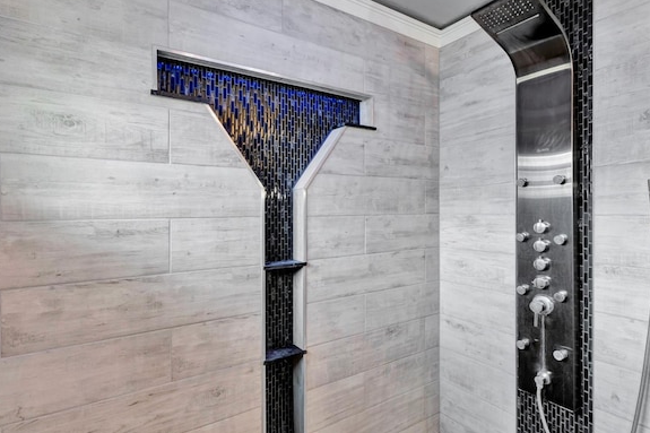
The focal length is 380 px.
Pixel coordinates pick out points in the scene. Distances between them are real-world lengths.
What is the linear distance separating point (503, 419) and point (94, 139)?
7.03 feet

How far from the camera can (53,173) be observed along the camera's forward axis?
3.74 feet

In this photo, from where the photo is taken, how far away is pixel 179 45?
136cm

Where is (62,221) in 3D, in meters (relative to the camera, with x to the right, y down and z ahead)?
(-0.81, 0.01, 1.15)

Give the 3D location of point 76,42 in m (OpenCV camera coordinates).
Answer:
(-0.78, -0.55, 1.18)

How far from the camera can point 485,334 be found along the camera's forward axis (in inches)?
76.1

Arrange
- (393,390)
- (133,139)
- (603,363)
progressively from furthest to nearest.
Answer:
(393,390) → (603,363) → (133,139)

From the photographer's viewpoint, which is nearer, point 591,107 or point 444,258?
point 591,107

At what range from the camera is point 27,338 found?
111 cm

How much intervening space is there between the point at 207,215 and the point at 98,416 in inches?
29.4

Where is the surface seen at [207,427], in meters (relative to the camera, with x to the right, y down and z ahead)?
(-0.45, 0.80, 1.42)

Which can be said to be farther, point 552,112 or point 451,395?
point 451,395

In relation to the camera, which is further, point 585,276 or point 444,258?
point 444,258

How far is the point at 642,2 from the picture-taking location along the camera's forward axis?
139 centimetres

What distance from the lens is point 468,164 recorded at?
201 cm

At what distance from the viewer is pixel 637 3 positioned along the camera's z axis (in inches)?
55.3

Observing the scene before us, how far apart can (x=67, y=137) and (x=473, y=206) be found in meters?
1.79

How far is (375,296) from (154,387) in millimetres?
1061

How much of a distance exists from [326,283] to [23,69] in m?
1.32

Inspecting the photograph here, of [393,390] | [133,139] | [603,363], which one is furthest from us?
[393,390]

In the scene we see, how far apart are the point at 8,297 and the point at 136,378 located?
18.2 inches

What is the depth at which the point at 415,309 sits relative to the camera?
2.07 metres

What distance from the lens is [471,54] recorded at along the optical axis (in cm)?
199
